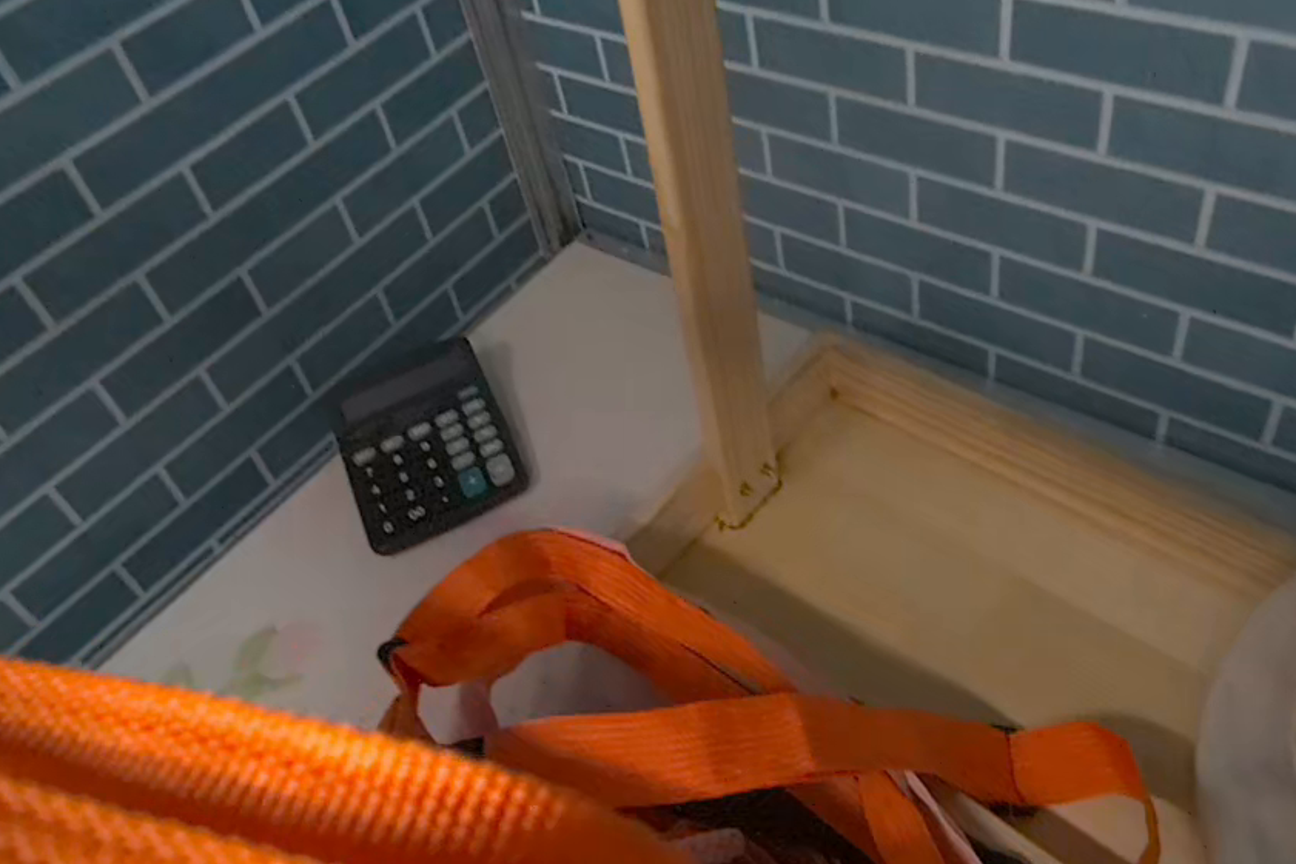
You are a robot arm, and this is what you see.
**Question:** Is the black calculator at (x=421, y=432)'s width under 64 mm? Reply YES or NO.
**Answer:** NO

